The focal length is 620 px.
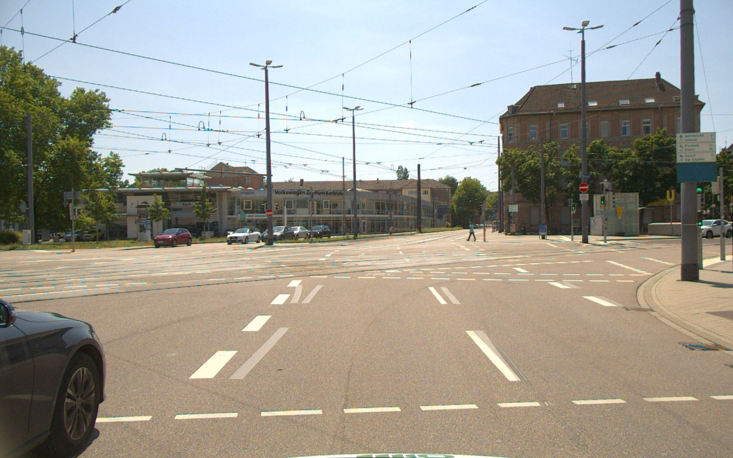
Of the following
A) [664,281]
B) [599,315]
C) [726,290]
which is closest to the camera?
[599,315]

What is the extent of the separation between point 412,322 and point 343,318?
1.21 metres

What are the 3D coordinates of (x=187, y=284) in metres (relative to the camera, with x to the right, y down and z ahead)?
(-4.61, 1.41, 15.35)

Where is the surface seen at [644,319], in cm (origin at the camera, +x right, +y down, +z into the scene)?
(457, 151, 1036)

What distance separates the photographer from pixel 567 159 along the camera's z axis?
255ft

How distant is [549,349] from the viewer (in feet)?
25.9

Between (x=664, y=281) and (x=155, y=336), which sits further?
(x=664, y=281)

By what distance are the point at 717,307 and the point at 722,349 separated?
3693mm

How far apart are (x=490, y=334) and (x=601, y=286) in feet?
24.5

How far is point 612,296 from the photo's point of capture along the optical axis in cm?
1336

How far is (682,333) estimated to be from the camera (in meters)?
9.13

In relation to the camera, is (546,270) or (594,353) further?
(546,270)

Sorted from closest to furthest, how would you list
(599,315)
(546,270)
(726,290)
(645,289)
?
1. (599,315)
2. (726,290)
3. (645,289)
4. (546,270)

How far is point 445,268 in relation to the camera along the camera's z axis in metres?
20.0

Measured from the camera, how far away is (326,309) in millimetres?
11454

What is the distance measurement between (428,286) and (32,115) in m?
57.9

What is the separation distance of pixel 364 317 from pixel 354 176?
6085 cm

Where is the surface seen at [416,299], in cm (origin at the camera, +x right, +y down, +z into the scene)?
(92, 147, 1294)

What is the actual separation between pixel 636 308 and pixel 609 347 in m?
4.21

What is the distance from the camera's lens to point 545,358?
24.0 feet

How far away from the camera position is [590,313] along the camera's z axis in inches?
436

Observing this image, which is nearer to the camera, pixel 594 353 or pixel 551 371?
pixel 551 371

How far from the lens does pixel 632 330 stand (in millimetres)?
9299
